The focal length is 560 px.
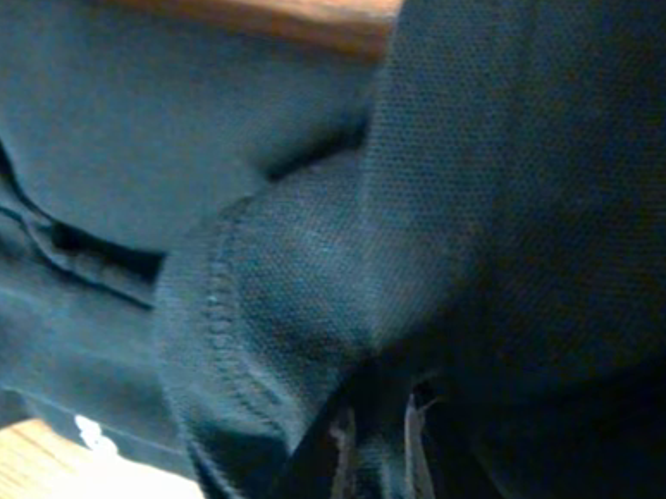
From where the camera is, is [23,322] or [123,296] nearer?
[123,296]

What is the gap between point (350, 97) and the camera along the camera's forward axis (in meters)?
0.107

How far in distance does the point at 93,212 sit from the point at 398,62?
90 millimetres

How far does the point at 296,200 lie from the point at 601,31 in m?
0.056

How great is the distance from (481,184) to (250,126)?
5.3 cm

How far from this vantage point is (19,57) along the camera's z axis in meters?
0.140

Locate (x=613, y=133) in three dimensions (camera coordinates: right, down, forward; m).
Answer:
(0.040, -0.017, 0.077)

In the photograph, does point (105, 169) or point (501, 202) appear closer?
point (501, 202)

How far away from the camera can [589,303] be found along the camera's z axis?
0.081 m

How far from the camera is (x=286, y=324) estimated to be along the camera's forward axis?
104mm

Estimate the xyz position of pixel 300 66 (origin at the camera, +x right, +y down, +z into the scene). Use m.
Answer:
(-0.006, -0.037, 0.111)

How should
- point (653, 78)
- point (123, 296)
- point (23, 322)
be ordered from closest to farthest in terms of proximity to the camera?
1. point (653, 78)
2. point (123, 296)
3. point (23, 322)

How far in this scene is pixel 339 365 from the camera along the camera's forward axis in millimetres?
100

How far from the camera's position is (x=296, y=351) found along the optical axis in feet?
0.338

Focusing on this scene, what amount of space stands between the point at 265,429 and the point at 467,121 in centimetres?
7.2

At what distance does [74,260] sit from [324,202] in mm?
80

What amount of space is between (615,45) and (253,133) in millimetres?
69

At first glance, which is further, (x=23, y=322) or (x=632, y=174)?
(x=23, y=322)

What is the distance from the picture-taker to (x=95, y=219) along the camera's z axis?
142mm

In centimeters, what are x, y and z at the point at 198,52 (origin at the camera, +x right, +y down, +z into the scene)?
(-2.9, -4.2, 12.1)

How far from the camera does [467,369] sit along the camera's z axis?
91 mm

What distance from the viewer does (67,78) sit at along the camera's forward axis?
0.441ft

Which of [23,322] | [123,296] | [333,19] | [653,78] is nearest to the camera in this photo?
[653,78]
